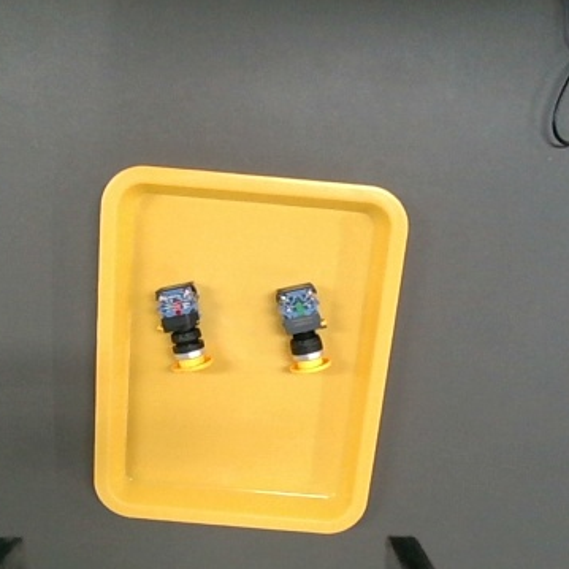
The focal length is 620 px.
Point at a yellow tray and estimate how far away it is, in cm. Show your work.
Pixel: (238, 442)
Opposite edges: (229, 523), (257, 176)
Size in the image = sqrt((257 - 229)^2 + (523 - 176)^2) = 348 px
Actual size ≈ 33.3 cm
Depth = focal length * actual size / size in the image = 620 * 33.3 / 348 = 59.3 cm
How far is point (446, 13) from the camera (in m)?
0.506
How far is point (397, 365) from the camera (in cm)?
58.4
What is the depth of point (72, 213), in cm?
55.7
